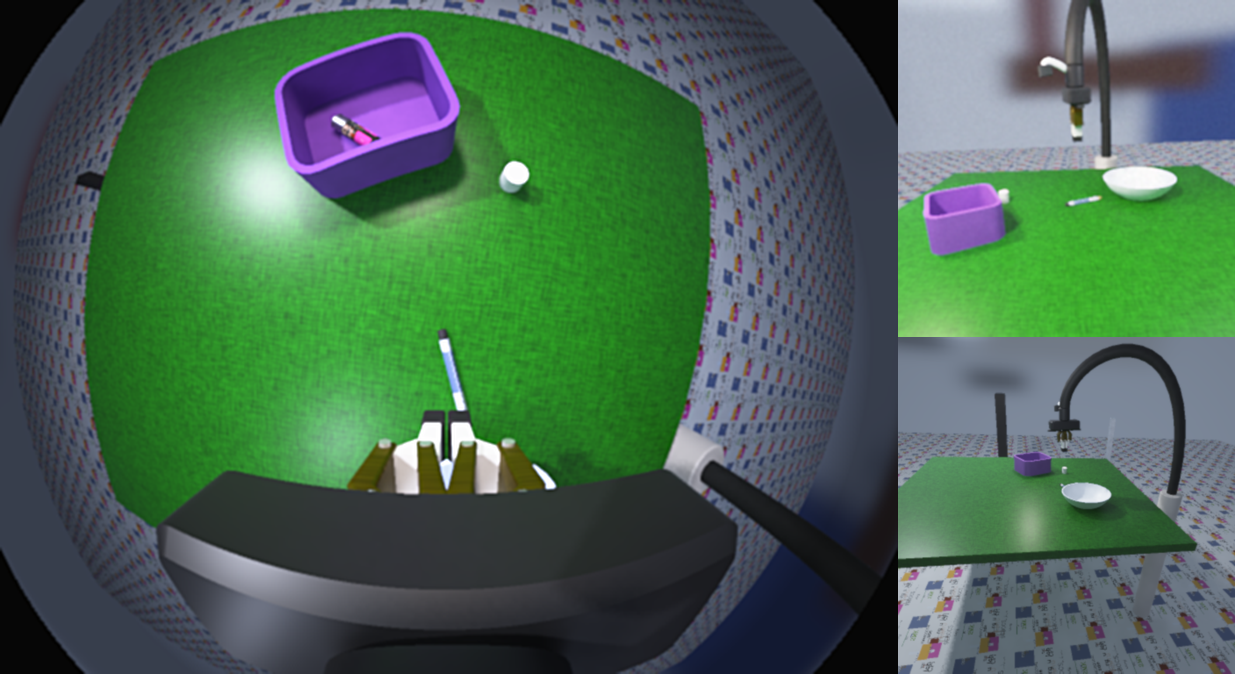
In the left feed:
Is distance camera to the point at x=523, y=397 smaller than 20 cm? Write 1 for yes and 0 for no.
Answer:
0
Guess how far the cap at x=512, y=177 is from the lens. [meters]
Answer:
0.26 m
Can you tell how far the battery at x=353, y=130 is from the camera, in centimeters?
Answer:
26 cm
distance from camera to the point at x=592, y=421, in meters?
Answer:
0.33 m
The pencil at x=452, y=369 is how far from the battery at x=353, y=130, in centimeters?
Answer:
27 cm
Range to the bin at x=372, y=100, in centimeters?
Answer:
27 cm
